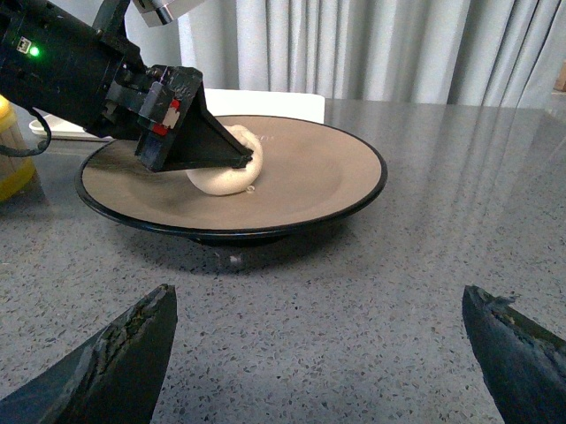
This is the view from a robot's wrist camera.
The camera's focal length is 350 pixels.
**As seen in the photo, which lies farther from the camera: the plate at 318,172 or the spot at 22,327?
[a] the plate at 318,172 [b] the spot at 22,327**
[a]

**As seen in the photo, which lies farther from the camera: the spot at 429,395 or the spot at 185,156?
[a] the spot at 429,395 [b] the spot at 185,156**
[b]

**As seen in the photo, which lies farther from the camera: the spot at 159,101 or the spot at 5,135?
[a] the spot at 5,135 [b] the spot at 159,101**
[a]

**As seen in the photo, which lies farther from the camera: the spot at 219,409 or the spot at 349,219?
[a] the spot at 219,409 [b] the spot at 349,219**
[b]

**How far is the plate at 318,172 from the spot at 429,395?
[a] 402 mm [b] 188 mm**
[b]

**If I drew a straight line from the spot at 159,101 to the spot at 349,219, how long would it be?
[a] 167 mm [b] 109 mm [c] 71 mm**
[a]

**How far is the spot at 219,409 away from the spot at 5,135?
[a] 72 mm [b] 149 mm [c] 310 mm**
[c]

